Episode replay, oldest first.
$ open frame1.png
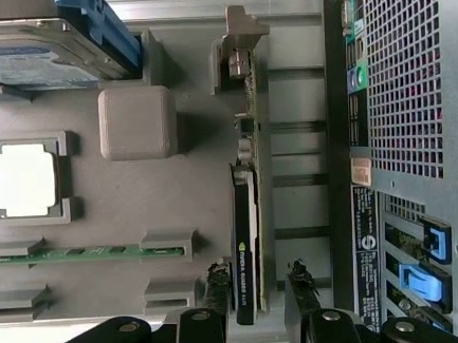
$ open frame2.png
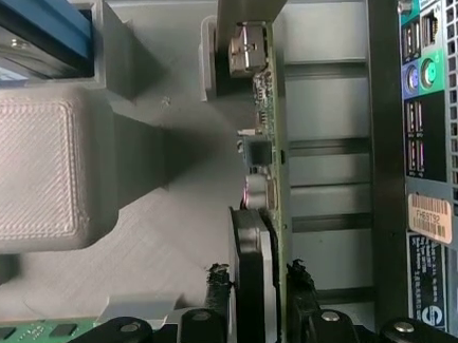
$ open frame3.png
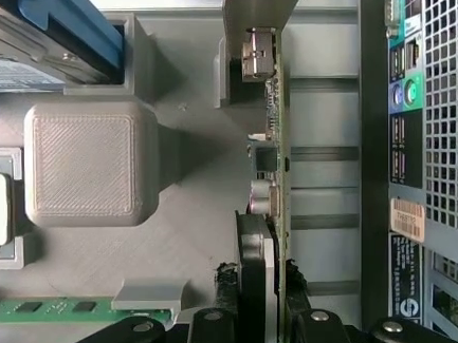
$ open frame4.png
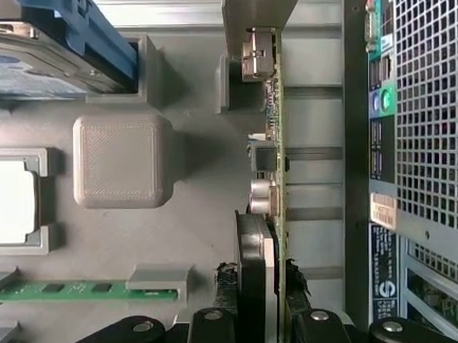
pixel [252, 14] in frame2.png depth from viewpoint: 11.7 centimeters
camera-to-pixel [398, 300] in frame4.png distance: 26.0 centimeters
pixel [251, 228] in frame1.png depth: 23.7 centimeters
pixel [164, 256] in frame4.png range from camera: 27.2 centimeters
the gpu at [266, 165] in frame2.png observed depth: 14.2 centimeters
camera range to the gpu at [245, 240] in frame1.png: 23.7 centimeters
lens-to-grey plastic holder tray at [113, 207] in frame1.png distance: 30.7 centimeters
